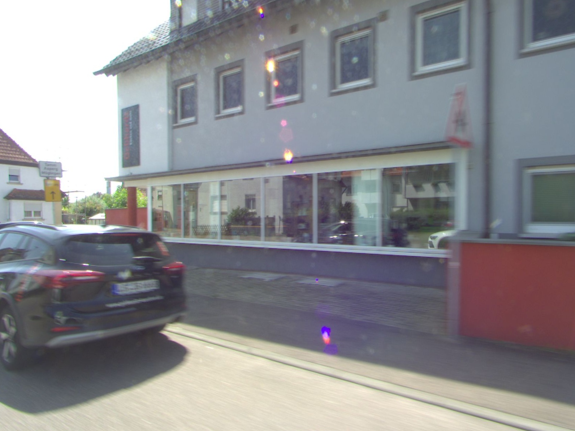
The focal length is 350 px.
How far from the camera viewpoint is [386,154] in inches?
293

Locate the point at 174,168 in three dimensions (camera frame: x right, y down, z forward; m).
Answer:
(-3.67, -1.47, 11.81)

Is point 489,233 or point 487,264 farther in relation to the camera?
point 489,233

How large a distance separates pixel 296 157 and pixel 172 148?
504 cm

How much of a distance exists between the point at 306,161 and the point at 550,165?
15.7ft

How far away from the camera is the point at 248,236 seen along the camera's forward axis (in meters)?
10.3

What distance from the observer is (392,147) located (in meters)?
7.13

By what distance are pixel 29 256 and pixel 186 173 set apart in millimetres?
7048

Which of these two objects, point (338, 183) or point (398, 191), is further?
point (398, 191)

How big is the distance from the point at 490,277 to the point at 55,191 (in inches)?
451

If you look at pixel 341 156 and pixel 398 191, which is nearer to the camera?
pixel 341 156

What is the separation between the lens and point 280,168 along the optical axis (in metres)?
9.19

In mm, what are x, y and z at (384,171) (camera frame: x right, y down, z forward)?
(2132, -925, 7734)

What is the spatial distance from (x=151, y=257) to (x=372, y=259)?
5.16 m

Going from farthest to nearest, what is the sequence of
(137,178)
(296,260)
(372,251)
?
1. (137,178)
2. (296,260)
3. (372,251)

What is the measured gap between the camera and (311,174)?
28.4ft

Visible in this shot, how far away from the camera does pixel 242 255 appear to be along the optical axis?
10.1m

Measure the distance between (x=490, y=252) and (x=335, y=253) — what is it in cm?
446

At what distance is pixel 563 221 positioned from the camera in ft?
19.7

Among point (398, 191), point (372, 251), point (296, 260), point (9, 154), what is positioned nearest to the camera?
point (372, 251)

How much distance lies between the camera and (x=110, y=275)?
3.73 meters

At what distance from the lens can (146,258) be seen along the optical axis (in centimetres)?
410

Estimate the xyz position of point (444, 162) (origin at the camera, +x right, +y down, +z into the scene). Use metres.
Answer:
(3.09, -1.01, 6.90)
